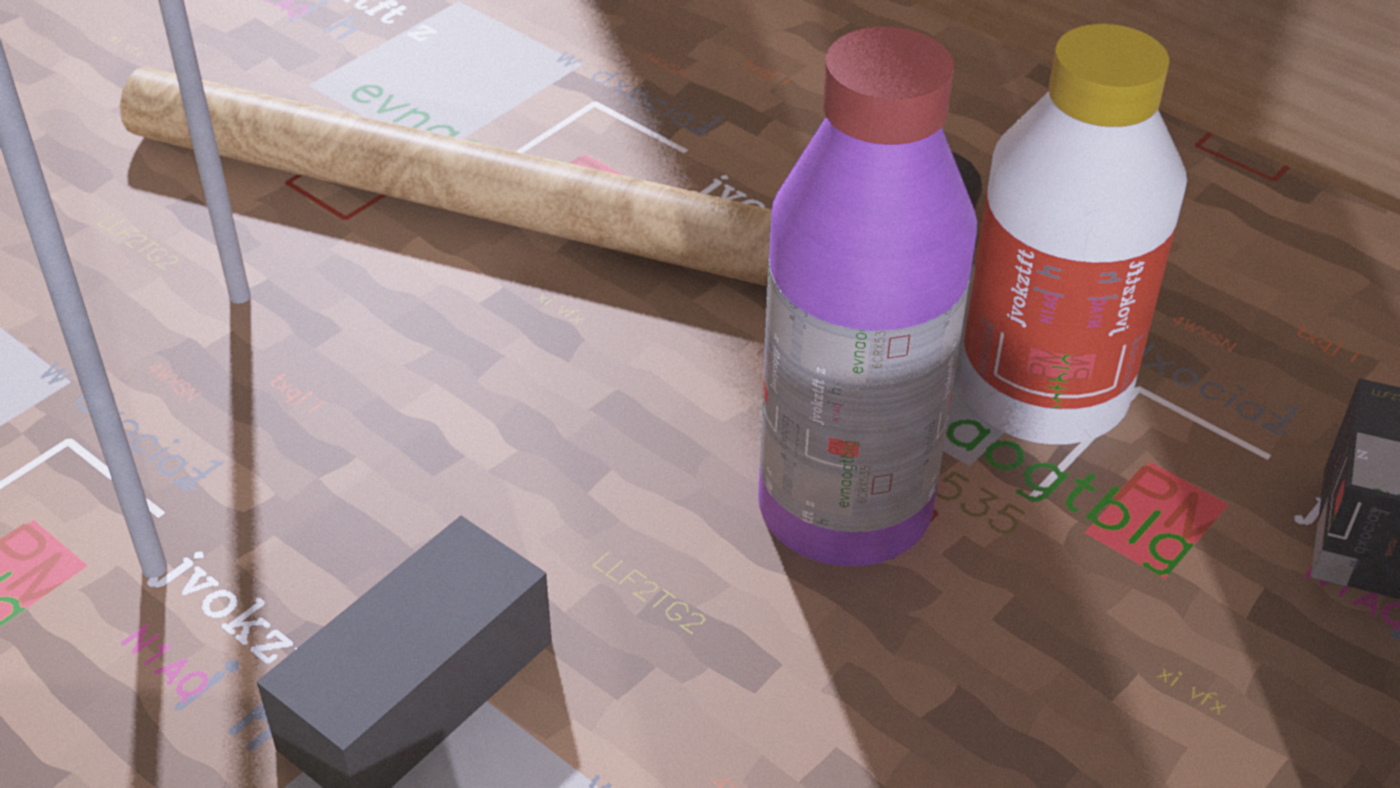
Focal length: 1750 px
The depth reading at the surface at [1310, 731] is 0.461 meters.
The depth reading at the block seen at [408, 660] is 0.438 meters.
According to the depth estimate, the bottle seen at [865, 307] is 0.430 meters from the camera.
